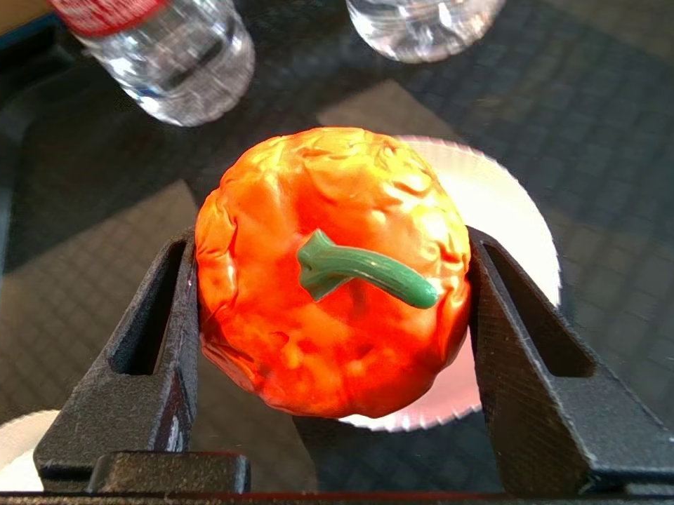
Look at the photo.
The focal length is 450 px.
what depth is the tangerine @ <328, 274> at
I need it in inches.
3.7 inches

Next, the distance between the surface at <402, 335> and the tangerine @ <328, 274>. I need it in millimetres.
20 millimetres

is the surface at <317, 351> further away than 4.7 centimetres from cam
Yes

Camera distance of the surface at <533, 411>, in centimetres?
8.2 centimetres

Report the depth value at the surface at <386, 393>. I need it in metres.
0.098 metres

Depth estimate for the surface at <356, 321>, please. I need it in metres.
0.096 metres

